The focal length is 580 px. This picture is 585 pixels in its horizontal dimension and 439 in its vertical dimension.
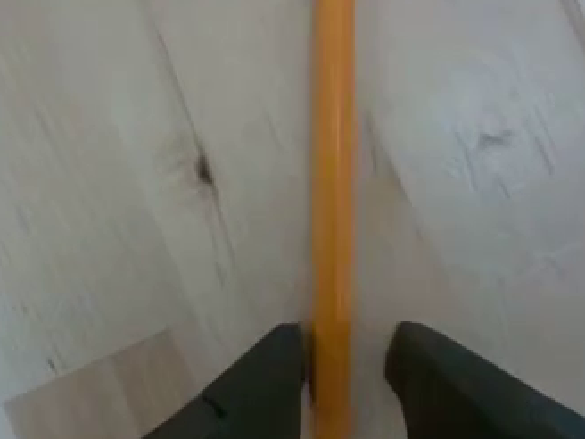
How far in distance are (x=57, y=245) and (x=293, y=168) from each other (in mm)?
39

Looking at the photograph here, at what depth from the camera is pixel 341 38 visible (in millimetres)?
90

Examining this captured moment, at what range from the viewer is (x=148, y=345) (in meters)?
0.092

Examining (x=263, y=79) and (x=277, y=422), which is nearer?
(x=277, y=422)

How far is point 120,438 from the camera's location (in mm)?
92

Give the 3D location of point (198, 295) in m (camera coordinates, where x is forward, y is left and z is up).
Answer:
(0.091, 0.015, -0.012)

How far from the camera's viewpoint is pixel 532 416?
2.33 inches

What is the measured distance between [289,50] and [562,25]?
4.2 cm

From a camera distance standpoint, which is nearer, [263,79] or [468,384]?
[468,384]

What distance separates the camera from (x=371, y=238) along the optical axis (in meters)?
0.090

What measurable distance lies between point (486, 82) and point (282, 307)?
47mm

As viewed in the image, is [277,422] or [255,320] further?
[255,320]

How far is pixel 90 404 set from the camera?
0.301 feet

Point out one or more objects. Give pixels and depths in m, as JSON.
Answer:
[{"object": "orange pencil", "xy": [334, 134], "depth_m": 0.090}]

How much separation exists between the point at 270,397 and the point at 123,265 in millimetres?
35

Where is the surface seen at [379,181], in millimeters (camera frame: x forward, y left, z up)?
(90, -13, 6)

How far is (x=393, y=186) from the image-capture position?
0.090 metres

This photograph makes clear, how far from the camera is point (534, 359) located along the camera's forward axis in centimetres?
8.8
